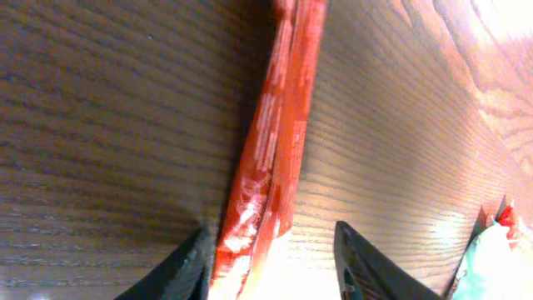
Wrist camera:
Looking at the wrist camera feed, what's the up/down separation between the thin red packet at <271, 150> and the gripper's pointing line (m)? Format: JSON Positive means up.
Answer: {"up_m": 0.033}
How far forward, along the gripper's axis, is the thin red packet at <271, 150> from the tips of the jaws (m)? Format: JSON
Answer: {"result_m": 0.010}
